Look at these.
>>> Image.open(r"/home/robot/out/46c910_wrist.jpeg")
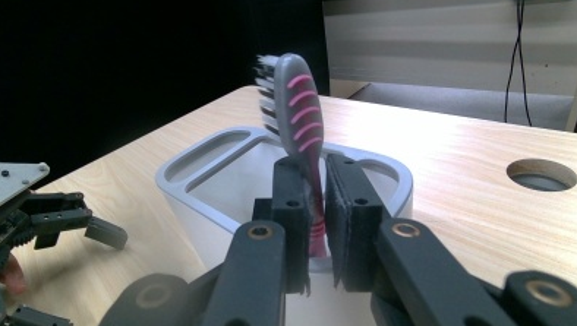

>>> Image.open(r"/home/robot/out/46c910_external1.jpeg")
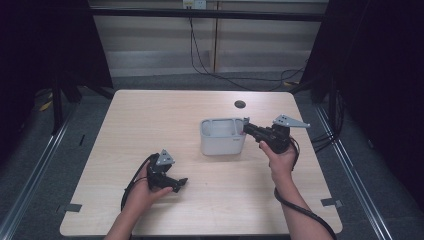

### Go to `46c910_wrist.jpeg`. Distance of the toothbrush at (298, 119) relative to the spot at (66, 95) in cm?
131.4

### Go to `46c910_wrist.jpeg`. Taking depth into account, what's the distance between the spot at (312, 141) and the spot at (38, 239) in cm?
33.0

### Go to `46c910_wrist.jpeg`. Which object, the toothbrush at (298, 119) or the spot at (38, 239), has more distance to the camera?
spot at (38, 239)

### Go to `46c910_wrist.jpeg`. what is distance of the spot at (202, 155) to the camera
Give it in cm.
22.7

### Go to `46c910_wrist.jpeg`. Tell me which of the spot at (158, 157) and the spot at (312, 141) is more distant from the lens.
spot at (158, 157)

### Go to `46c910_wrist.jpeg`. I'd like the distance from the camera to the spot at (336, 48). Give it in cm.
176.2

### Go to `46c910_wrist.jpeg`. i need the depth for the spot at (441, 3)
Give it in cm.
130.2

